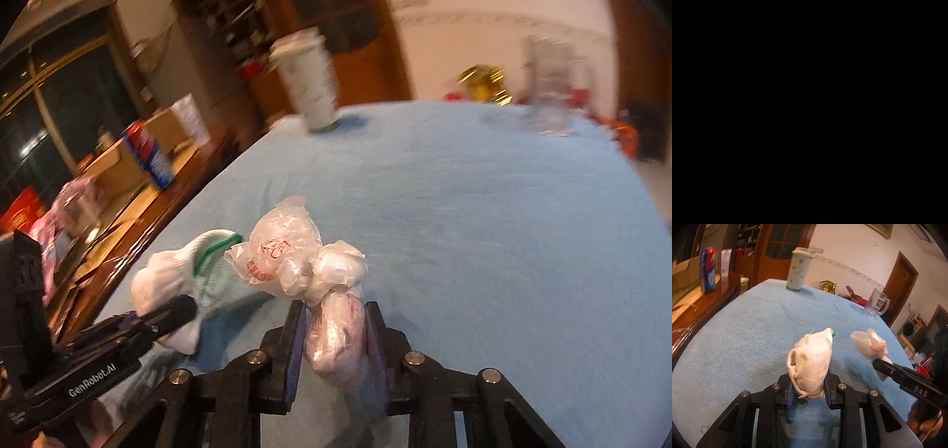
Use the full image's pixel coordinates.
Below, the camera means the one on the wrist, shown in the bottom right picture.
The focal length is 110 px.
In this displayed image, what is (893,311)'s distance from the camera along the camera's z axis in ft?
7.698

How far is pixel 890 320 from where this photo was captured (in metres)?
2.498

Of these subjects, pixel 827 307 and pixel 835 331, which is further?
pixel 827 307

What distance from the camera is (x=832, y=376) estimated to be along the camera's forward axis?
9.2cm

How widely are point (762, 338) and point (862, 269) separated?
2.311 meters

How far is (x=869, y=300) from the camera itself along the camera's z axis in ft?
1.498

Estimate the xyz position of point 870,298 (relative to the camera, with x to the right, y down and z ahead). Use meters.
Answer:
(0.317, -0.207, 0.454)

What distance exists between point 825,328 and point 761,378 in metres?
0.193

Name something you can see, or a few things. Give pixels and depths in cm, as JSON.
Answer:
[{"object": "green-trimmed cuff", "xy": [810, 361], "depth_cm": 8.5}, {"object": "light blue fleecy cloth", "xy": [750, 336], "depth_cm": 17.5}, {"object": "handle", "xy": [885, 307], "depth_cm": 45.6}, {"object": "lid", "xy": [802, 251], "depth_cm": 28.9}]

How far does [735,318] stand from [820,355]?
213mm

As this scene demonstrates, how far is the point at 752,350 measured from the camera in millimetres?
157

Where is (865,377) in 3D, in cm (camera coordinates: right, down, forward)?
(11.5, 7.8, 18.4)

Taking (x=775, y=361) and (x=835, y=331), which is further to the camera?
(x=835, y=331)

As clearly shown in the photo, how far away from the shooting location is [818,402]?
0.417 feet

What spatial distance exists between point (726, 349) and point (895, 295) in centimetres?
339.0

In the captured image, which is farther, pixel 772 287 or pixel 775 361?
pixel 772 287

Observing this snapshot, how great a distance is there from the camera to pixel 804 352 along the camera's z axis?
0.288ft

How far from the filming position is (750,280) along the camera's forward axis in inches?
68.43
